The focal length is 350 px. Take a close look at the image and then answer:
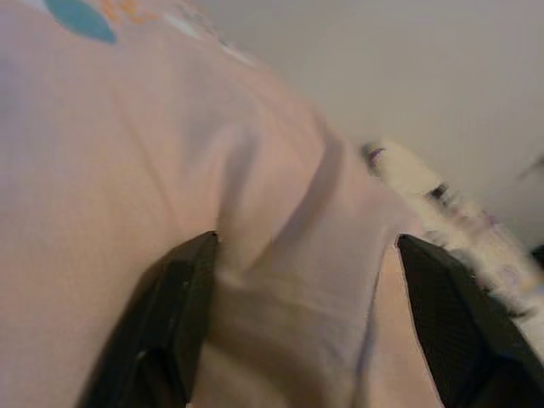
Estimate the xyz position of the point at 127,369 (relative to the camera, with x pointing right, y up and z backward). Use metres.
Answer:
(-0.026, -0.030, -0.061)

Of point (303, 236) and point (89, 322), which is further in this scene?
point (303, 236)

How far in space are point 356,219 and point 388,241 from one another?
0.015m

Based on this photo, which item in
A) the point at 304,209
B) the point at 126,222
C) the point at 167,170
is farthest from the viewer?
the point at 304,209

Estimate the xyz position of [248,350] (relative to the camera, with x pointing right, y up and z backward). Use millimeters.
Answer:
(-6, -40, -90)

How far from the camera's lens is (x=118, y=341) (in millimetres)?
67

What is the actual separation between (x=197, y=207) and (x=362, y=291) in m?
0.057

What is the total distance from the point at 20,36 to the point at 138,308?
0.081m

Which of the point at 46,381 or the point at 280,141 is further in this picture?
the point at 280,141

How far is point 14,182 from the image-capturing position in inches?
2.74

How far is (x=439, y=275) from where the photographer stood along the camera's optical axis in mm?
86

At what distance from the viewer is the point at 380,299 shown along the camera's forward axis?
109 mm

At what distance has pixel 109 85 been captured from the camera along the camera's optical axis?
0.338 ft

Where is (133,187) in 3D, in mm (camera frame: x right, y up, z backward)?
(-36, 3, -89)

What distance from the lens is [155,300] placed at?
0.073 m

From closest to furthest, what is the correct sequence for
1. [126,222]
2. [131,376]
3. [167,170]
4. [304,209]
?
[131,376]
[126,222]
[167,170]
[304,209]

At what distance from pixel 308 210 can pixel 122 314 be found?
7.5 centimetres

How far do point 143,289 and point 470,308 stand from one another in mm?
75

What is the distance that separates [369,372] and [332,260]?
33mm

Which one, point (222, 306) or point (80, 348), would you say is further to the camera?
point (222, 306)

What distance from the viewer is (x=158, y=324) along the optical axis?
0.068 m

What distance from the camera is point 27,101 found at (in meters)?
0.081

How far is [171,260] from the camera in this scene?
0.084m
